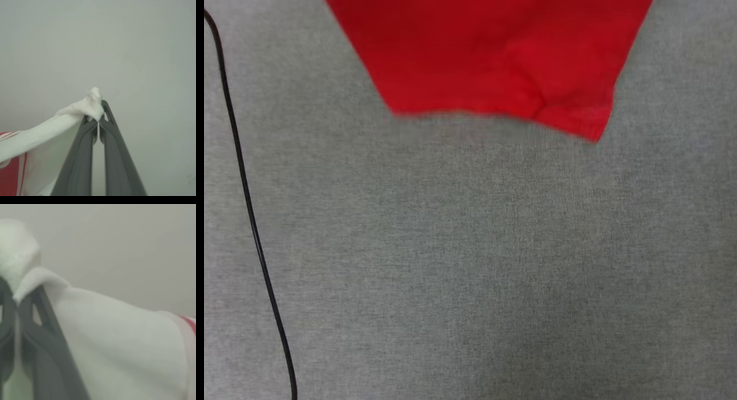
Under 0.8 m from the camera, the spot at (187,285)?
Yep

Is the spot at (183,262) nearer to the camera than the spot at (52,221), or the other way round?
The spot at (52,221)

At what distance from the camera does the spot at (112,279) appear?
Roughly 0.368 m

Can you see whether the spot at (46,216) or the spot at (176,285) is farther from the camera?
The spot at (176,285)

